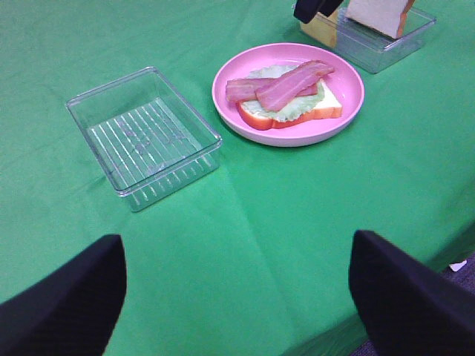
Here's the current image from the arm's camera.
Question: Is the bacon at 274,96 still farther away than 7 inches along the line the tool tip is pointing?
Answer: Yes.

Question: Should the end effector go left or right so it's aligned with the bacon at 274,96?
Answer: The answer is right.

